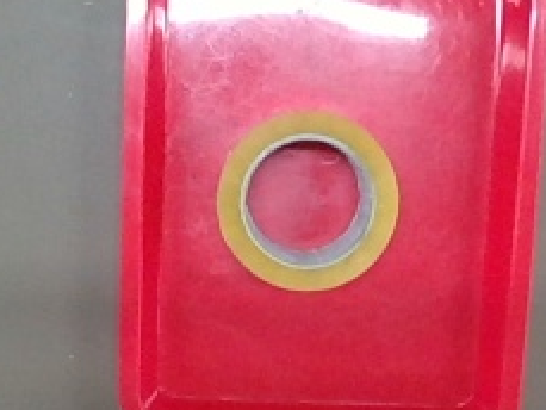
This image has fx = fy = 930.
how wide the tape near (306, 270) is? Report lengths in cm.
Side to side, the width of the tape near (306, 270) is about 11.7cm.
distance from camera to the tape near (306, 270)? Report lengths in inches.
The tape near (306, 270) sits 23.7in from the camera.
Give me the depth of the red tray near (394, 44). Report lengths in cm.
The camera sees the red tray near (394, 44) at a depth of 59.8cm.
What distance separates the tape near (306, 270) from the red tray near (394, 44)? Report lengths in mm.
A string stretched from the tape near (306, 270) to the red tray near (394, 44) would measure 158mm.
